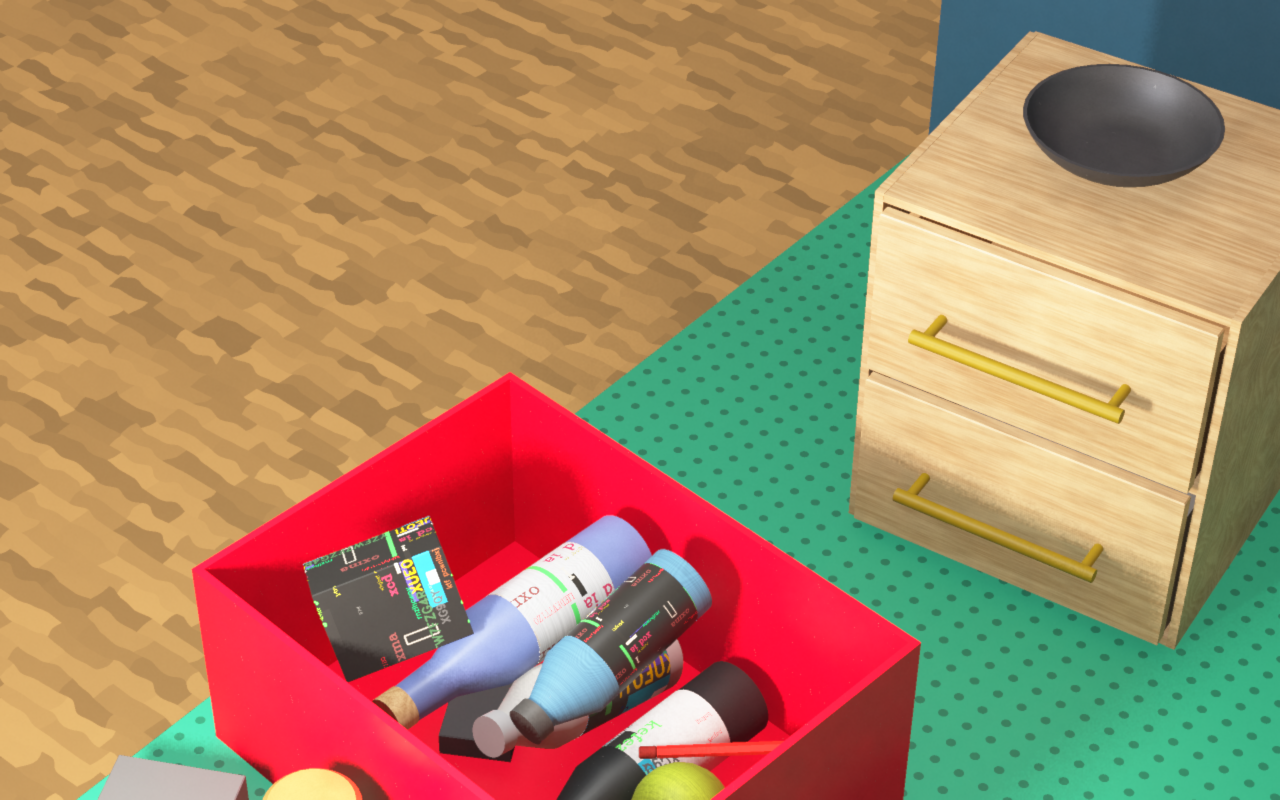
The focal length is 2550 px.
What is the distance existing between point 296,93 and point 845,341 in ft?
5.20

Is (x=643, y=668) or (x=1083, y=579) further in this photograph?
(x=1083, y=579)

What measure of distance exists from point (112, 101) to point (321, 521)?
1904mm

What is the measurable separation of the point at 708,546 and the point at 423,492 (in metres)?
0.23

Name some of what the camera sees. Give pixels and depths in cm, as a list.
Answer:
- bottle [613, 644]: 173.9 cm
- bowl [1123, 124]: 190.4 cm

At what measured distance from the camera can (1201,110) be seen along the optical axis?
1.88 metres

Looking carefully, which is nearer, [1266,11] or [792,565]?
[792,565]

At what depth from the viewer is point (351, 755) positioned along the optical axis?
5.592 ft

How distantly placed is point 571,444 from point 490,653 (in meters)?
0.20

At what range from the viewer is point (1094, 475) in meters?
1.86

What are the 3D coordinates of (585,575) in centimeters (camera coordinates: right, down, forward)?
(-3.8, 12.4, 180.0)

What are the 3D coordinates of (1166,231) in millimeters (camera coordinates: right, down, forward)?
(374, -120, 1809)

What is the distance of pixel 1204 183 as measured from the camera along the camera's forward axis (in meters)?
1.85

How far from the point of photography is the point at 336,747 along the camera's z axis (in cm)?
171.6

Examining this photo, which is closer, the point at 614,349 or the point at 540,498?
the point at 540,498

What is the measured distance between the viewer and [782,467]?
2089 mm

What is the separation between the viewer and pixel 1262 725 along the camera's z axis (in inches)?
73.87

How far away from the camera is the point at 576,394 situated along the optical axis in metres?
3.10
